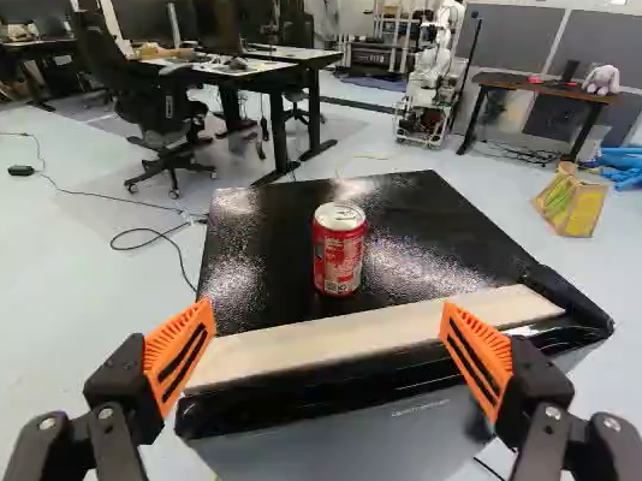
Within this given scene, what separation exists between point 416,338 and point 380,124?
3.541 meters

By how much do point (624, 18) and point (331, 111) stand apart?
111.47 inches

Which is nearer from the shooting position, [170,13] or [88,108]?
[170,13]

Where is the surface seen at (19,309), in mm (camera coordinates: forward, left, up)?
(1275, 1363, -313)

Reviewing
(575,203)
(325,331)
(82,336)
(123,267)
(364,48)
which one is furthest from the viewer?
(364,48)

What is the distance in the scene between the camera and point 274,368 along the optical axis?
27.9 cm

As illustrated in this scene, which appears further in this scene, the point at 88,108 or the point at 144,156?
the point at 88,108

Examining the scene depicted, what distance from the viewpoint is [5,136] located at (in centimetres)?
296.9

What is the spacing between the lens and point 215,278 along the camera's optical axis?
0.373 meters

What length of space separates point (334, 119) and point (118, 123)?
8.231 feet

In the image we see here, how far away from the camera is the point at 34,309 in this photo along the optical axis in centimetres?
127.7

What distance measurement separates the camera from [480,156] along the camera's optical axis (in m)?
2.781

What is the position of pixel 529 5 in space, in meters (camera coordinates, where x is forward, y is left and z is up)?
(2.423, -1.798, 2.027)

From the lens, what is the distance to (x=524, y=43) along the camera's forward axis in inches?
101.36

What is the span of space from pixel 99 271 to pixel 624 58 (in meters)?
4.099

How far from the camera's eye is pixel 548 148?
276.5 centimetres

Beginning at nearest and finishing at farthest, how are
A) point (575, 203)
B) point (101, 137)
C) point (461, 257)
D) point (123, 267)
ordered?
point (461, 257)
point (123, 267)
point (575, 203)
point (101, 137)

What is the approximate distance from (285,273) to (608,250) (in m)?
2.237

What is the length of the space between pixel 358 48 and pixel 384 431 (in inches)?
246.59

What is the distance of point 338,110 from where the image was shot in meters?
3.890

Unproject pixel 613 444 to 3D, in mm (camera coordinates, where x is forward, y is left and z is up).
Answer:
(88, -97, -68)

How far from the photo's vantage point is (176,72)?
1.662 metres

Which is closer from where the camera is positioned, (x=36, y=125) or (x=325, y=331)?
(x=325, y=331)
